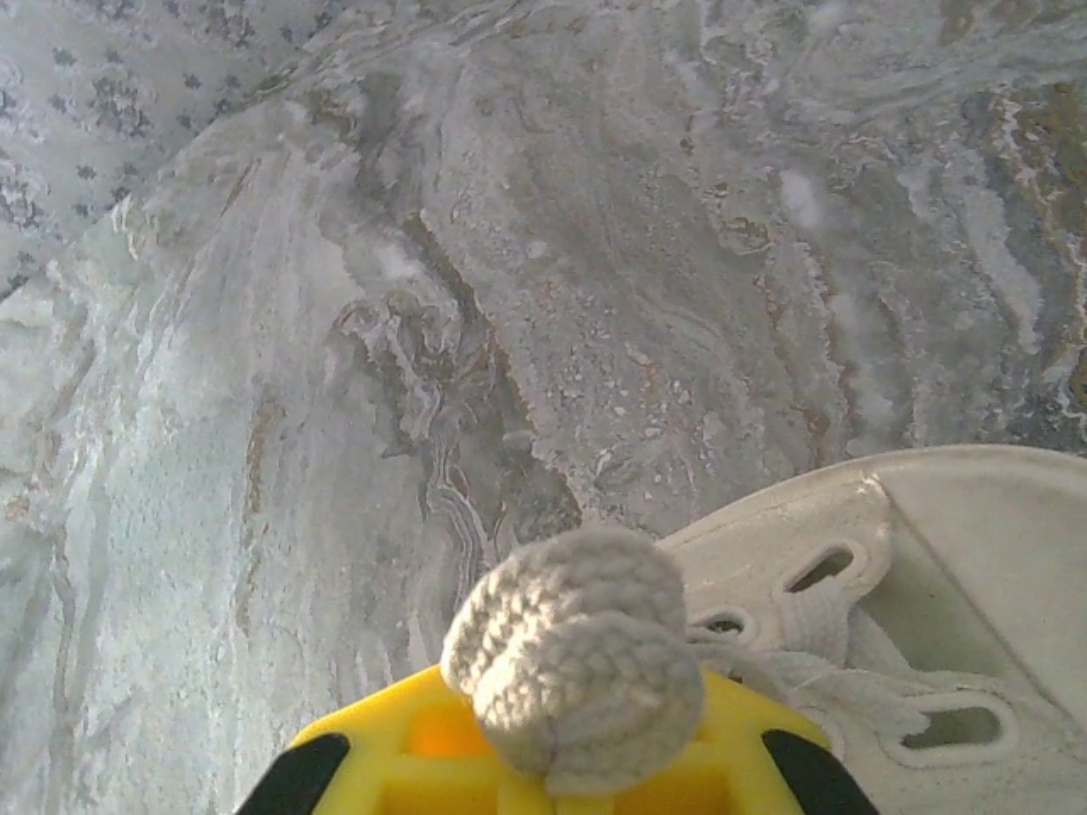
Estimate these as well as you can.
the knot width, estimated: 2.1 centimeters
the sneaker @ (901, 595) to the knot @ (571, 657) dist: 11.4 centimeters
